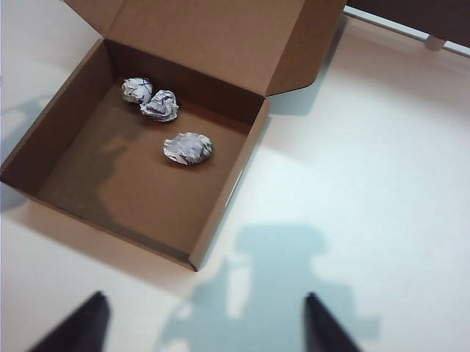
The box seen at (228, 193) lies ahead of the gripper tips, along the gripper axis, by 19.8 cm.
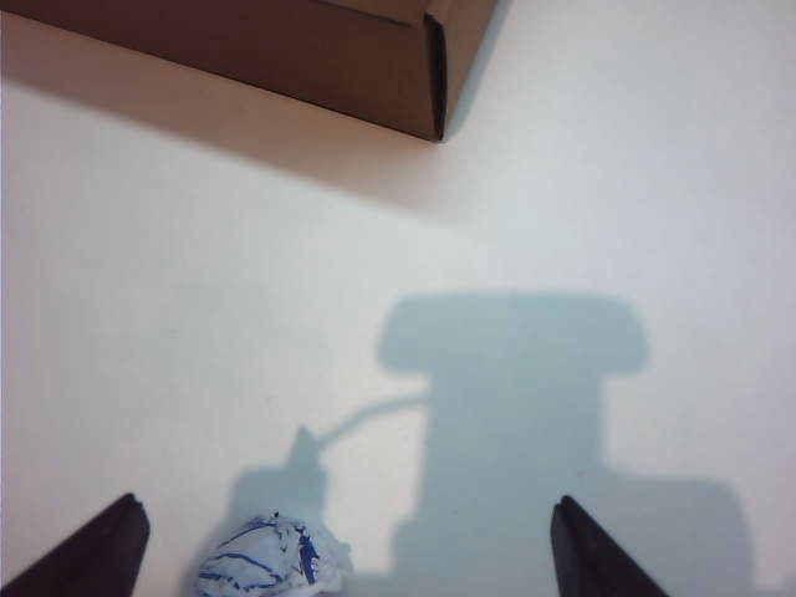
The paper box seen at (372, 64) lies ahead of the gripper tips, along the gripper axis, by 11.8 cm.
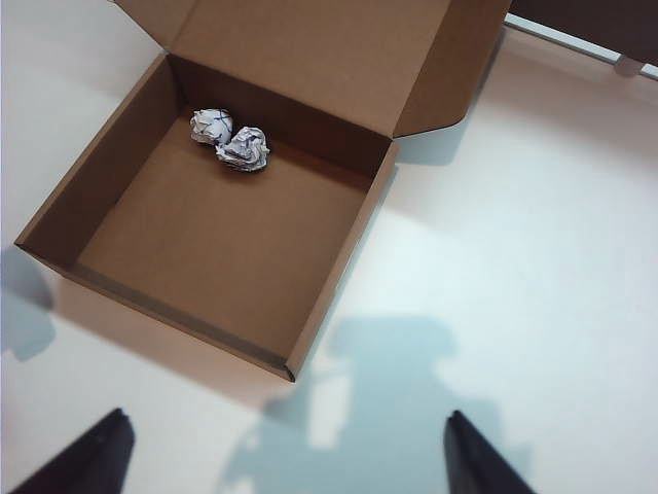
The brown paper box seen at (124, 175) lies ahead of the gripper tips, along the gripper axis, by 29.6 cm.
